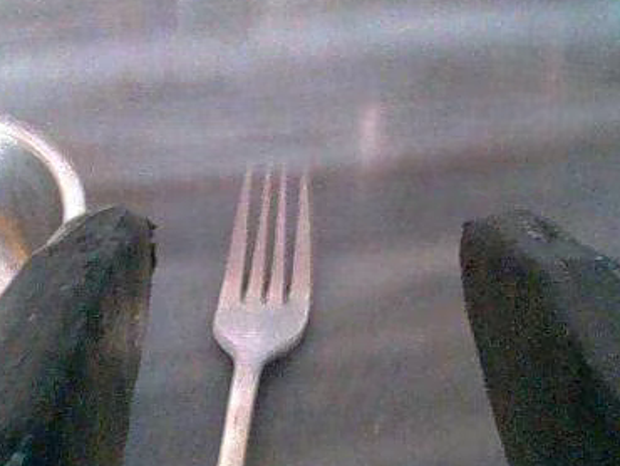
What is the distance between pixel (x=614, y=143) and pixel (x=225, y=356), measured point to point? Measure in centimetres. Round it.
17 centimetres
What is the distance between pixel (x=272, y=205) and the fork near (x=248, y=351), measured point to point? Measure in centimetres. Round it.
6 centimetres
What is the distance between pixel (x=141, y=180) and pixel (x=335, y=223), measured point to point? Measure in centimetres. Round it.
7 centimetres
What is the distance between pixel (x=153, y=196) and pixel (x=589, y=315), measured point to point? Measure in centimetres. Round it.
17 centimetres
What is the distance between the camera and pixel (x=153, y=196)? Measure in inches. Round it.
9 inches
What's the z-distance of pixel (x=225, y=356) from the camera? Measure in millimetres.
168 millimetres
